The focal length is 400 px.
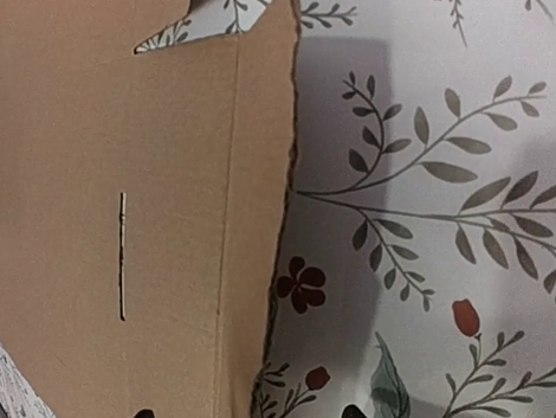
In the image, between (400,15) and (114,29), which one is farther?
(114,29)

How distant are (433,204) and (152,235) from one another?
0.109 metres

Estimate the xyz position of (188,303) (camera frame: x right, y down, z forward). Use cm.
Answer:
(-3.3, 3.5, 14.4)

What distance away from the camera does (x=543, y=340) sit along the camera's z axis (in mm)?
76

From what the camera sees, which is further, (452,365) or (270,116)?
(270,116)

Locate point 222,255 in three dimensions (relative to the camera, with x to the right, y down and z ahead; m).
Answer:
(-0.018, 0.015, 0.132)

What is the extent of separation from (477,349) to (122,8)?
7.45 inches

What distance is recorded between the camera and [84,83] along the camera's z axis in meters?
0.184

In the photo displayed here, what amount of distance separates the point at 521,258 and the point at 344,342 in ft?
0.173

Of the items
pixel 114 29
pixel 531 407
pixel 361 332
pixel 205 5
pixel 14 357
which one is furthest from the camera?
pixel 14 357

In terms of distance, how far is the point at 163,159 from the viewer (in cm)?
14.8

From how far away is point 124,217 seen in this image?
0.167 meters

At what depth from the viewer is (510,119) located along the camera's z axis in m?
0.079

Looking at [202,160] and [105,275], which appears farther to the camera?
[105,275]

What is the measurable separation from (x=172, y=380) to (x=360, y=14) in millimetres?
151

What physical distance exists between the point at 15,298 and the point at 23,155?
0.403 feet

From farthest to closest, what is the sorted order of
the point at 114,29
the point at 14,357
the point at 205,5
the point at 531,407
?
the point at 14,357 > the point at 114,29 > the point at 205,5 > the point at 531,407

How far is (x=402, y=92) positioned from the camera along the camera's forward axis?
9.4 cm

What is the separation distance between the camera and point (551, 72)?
7.2cm

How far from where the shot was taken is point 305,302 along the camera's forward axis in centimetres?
11.5

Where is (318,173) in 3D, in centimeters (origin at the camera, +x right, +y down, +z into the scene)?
(1.1, -1.0, 11.0)

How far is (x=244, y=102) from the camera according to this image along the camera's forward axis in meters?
0.121

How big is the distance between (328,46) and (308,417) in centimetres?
11.1
